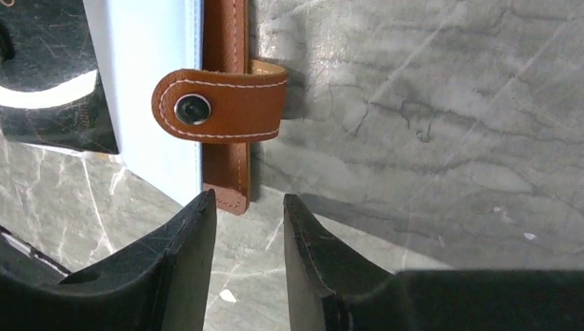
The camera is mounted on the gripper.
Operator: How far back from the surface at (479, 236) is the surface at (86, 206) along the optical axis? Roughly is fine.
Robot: 103 mm
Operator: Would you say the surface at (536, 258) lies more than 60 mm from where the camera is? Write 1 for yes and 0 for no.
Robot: 1
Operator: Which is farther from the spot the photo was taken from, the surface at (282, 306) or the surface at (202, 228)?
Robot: The surface at (282, 306)
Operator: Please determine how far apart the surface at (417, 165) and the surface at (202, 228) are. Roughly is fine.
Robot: 66 mm
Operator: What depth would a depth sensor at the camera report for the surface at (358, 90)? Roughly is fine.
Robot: 122 mm
